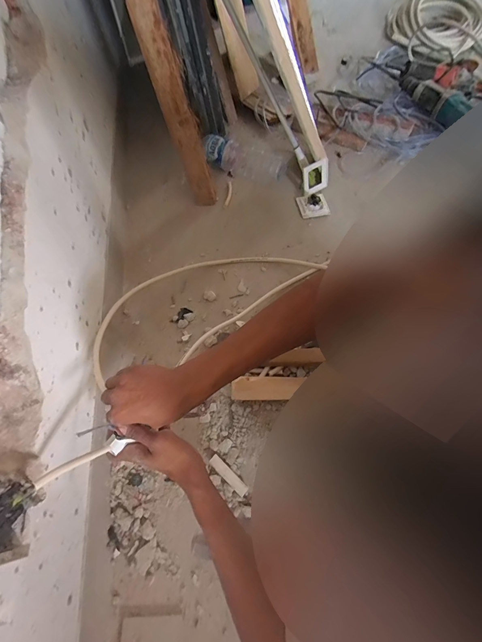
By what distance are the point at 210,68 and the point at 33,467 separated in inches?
41.23

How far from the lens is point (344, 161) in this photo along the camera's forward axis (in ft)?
3.225

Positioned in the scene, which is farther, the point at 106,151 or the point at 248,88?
the point at 248,88

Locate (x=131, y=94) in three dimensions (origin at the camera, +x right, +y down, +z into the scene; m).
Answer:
(-0.421, -0.871, 1.194)

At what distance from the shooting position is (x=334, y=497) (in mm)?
558

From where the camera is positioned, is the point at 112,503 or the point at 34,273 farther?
the point at 112,503

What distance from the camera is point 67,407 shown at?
1.555ft

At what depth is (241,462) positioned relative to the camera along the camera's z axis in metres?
0.598

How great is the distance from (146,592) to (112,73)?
139.4 centimetres

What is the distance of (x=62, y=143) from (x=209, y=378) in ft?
1.780

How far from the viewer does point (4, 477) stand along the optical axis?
37.1cm

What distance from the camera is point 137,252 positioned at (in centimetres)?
83.1

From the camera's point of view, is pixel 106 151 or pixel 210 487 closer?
pixel 210 487

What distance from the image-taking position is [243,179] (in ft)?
3.127

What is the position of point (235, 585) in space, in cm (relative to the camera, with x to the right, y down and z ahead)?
(-0.6, 30.1, 35.3)

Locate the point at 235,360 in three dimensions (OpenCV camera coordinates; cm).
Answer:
(-0.6, 4.7, 37.4)

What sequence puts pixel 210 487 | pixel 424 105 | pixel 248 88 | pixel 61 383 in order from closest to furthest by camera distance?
pixel 210 487, pixel 61 383, pixel 424 105, pixel 248 88

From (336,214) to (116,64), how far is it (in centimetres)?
93.4

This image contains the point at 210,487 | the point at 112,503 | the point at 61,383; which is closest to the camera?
the point at 210,487

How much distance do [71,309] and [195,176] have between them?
1.708ft

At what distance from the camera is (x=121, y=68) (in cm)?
113.3

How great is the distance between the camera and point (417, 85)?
1.003m

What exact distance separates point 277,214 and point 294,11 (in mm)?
693
